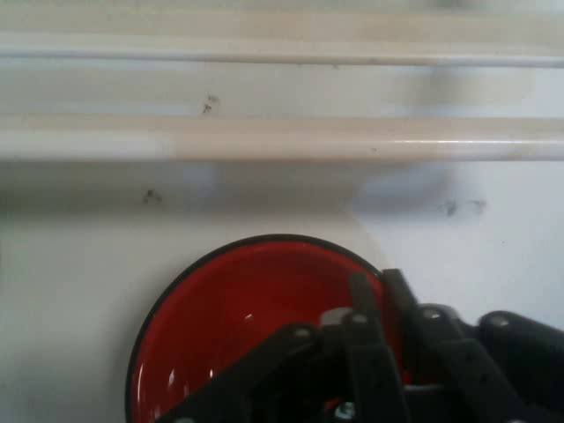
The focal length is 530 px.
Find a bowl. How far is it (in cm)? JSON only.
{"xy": [246, 326], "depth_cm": 31.6}
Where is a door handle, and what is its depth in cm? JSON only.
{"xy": [282, 139], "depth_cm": 22.5}
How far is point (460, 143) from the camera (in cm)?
22.2
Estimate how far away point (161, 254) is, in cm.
33.6
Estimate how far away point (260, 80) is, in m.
0.368
